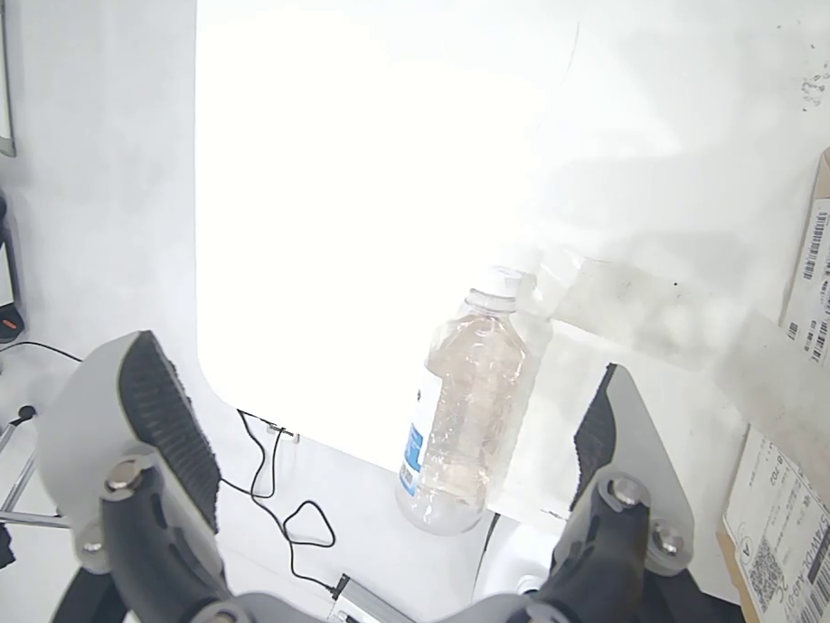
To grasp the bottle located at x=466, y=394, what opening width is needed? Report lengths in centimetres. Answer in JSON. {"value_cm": 7}
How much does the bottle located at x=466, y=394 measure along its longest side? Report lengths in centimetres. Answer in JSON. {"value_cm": 18}
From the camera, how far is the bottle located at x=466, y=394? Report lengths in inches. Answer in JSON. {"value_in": 11}
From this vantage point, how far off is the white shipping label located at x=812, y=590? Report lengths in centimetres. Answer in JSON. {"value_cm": 15}
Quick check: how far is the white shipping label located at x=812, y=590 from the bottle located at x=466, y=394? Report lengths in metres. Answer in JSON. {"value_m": 0.18}
